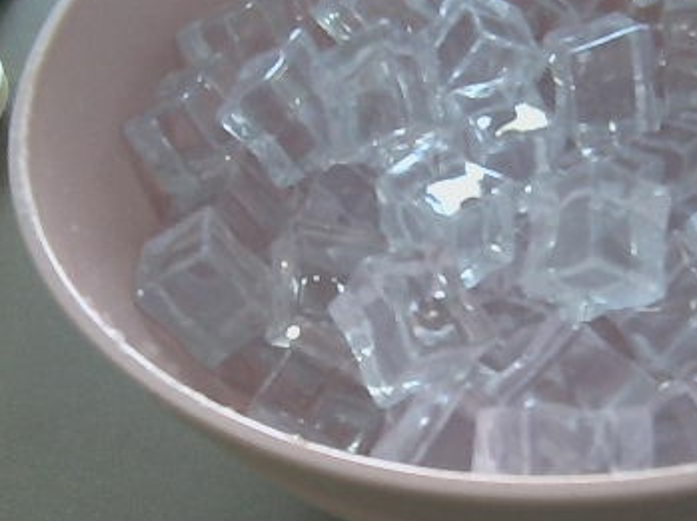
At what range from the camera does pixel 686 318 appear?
0.167 metres

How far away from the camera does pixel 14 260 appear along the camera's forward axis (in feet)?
0.977

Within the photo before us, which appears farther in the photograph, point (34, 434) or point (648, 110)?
point (34, 434)

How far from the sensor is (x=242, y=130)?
8.19 inches

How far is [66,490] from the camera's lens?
0.788 feet

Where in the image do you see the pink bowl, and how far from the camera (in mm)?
[450,512], 122 mm

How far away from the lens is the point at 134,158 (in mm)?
210

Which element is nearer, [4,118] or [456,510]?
[456,510]

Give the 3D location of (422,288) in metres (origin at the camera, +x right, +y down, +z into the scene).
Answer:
(0.014, 0.005, 0.178)

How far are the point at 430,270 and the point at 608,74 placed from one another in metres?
0.066

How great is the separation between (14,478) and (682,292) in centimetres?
17.4

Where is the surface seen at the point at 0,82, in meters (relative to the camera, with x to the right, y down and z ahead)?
(-0.120, -0.061, 0.339)

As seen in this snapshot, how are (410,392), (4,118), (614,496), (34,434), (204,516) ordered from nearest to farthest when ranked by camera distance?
(614,496) → (410,392) → (204,516) → (34,434) → (4,118)

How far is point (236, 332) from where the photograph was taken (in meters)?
0.189

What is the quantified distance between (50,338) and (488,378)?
15.6cm

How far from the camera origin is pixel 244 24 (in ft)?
0.728

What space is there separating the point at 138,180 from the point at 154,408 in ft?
0.232

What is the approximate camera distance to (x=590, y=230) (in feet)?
0.574
